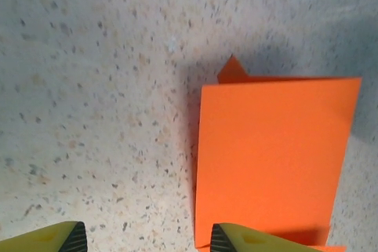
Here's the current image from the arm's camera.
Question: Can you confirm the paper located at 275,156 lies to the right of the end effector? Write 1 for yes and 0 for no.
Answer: 1

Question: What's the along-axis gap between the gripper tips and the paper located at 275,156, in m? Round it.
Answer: 0.08

